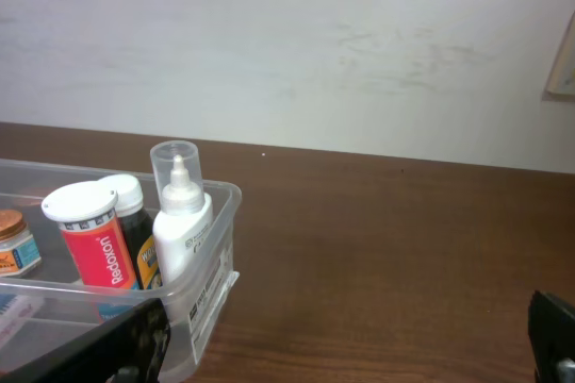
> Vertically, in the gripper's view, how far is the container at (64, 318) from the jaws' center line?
94 mm down
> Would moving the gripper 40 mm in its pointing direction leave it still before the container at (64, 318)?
Yep
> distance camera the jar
313 mm
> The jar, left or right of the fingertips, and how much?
289 mm left
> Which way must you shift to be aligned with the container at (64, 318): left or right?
Left
